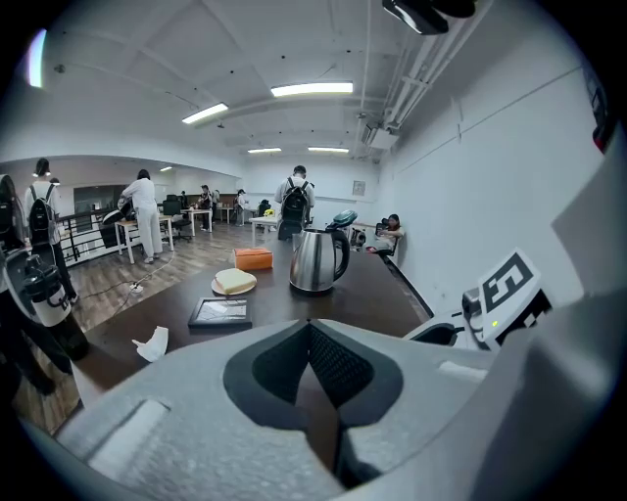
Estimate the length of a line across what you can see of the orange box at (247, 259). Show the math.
True size ~ 15.1 cm
Endpoints: (235, 259), (271, 259)
Size in pixels = 271 - 235 = 36 px
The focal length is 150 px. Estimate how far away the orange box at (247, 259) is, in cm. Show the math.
Depth = focal length * true size / size in pixels = 150 * 15.1 / 36 = 62.9 cm
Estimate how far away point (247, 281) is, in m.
0.46
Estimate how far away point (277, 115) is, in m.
2.59
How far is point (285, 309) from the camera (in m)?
0.39
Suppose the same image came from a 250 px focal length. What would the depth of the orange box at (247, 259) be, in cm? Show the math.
Depth = focal length * true size / size in pixels = 250 * 15.1 / 36 = 104.9 cm
